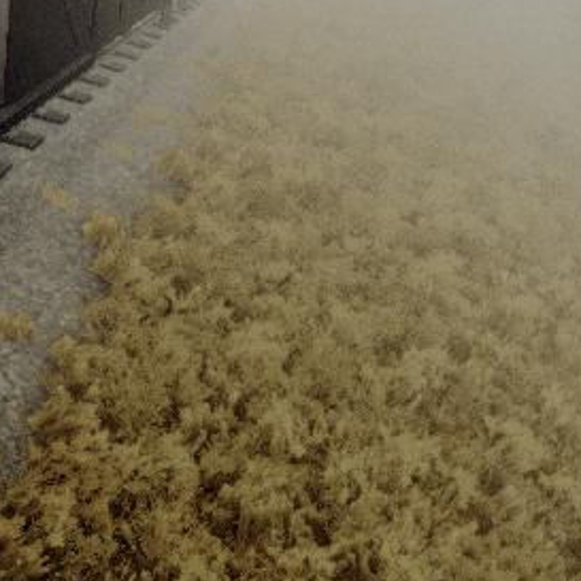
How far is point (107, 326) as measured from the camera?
6.34 meters

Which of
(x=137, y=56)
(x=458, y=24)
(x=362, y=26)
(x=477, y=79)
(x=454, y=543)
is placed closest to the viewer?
(x=454, y=543)

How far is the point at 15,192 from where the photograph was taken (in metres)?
7.72

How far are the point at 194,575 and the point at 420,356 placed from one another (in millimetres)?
3601

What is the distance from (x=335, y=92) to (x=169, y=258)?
33.4 feet

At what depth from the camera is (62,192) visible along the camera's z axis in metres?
7.98

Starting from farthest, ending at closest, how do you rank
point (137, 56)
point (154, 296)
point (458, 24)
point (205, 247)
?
point (458, 24), point (137, 56), point (205, 247), point (154, 296)

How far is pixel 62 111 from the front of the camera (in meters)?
9.85

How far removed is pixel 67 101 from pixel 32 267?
453cm

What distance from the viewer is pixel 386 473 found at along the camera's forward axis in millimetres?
5924

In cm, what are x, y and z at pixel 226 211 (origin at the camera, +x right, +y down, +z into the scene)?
(-88, -110, 944)

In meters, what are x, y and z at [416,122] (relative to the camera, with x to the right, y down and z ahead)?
(3.06, -4.11, 16.46)

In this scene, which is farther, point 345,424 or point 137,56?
point 137,56

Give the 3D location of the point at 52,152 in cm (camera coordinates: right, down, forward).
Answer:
(-307, -179, 882)

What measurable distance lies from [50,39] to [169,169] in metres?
2.77

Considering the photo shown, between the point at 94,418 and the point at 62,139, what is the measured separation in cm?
519

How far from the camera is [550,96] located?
79.0 ft

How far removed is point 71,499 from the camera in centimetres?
456

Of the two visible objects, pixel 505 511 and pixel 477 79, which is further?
pixel 477 79

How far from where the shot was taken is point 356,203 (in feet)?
34.0

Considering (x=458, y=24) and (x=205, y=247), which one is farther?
(x=458, y=24)

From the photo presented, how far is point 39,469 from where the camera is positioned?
5.07 metres

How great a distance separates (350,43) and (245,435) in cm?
1844
